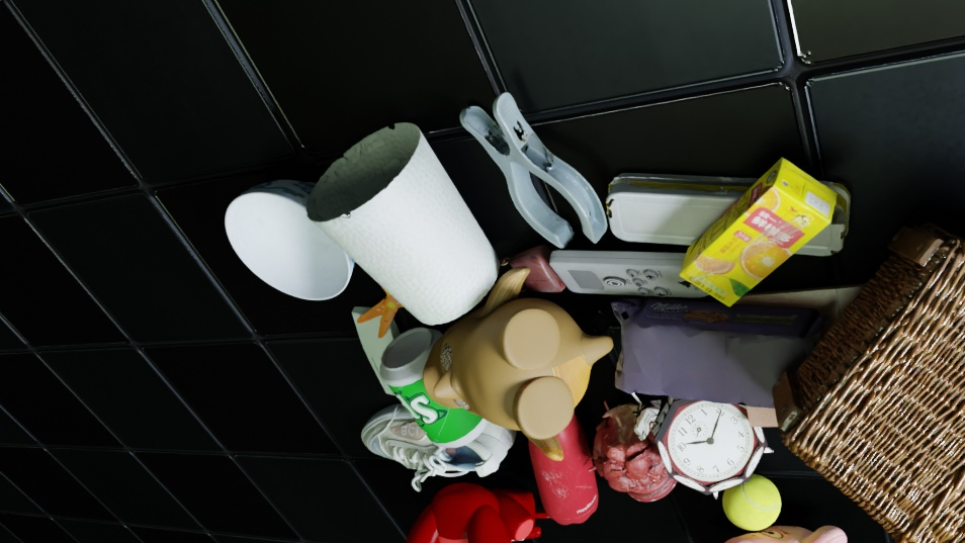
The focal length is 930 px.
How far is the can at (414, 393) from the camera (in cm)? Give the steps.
Edges: (401, 333), (460, 446)
Actual span ≈ 15.3 cm
Span in the image = √((460 − 401)² + (446 − 333)²) = 127 px
Depth = focal length × actual span / span in the image = 930 × 15.3 / 127 = 112.0 cm
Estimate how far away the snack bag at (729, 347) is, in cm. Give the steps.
Edges: (613, 311), (821, 325)
Actual span ≈ 20.1 cm
Span in the image = √((821 − 613)² + (325 − 311)²) = 208 px
Depth = focal length × actual span / span in the image = 930 × 20.1 / 208 = 89.9 cm
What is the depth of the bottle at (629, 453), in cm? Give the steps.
Edges: (608, 409), (654, 501)
Actual span ≈ 11.8 cm
Span in the image = √((654 − 608)² + (501 − 409)²) = 103 px
Depth = focal length × actual span / span in the image = 930 × 11.8 / 103 = 106.5 cm
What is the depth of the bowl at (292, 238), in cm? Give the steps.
Edges: (258, 185), (323, 300)
Actual span ≈ 14.2 cm
Span in the image = √((323 − 258)² + (300 − 185)²) = 132 px
Depth = focal length × actual span / span in the image = 930 × 14.2 / 132 = 100.0 cm
